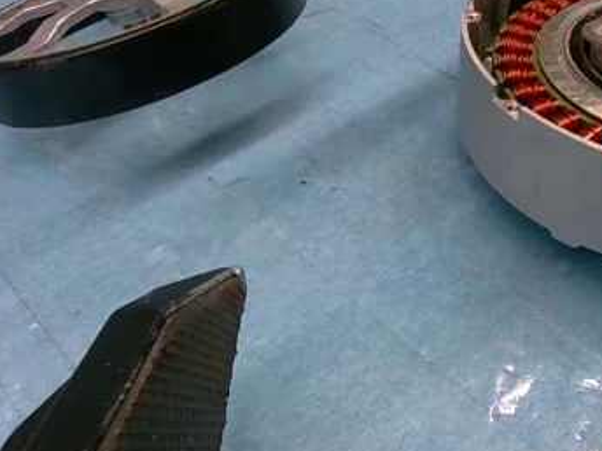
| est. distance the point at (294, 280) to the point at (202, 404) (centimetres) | 5.7 |
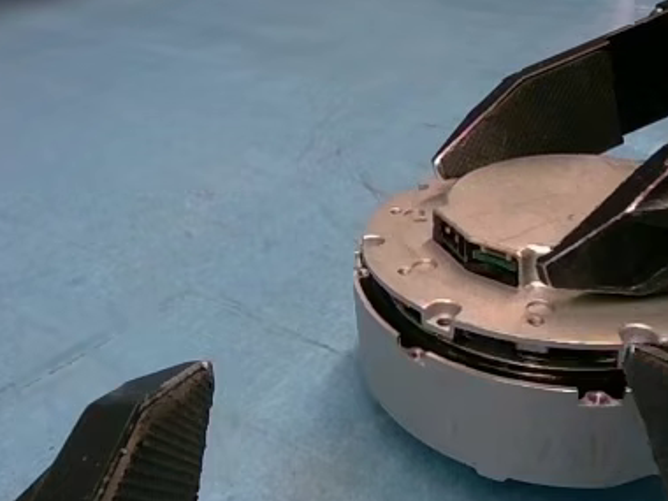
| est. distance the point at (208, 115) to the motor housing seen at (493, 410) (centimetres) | 23.6 |
